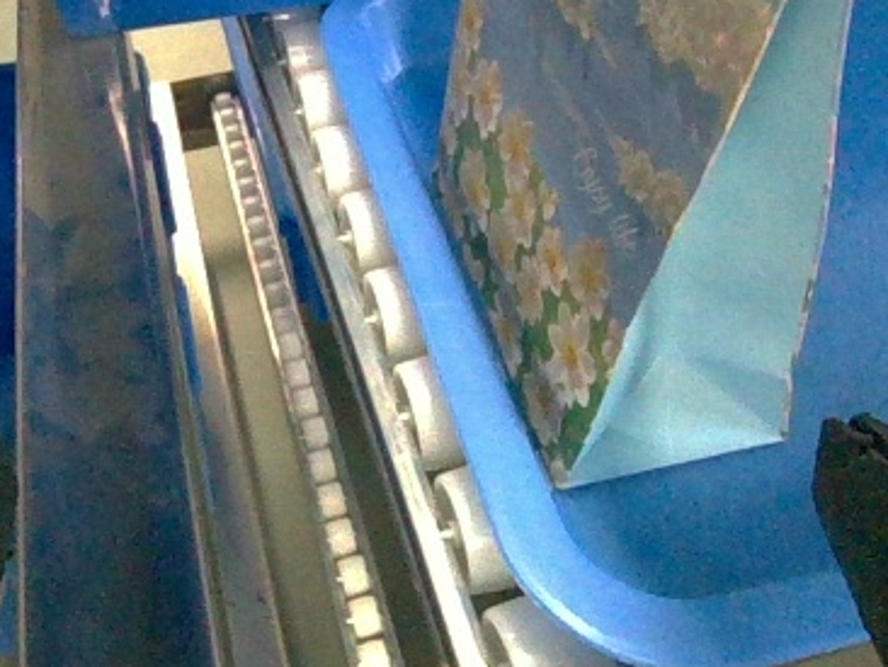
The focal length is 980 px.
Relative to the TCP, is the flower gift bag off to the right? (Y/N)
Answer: Y
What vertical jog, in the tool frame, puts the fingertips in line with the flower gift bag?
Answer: Just 0.4 cm up.
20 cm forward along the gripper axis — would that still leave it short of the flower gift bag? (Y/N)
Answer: N
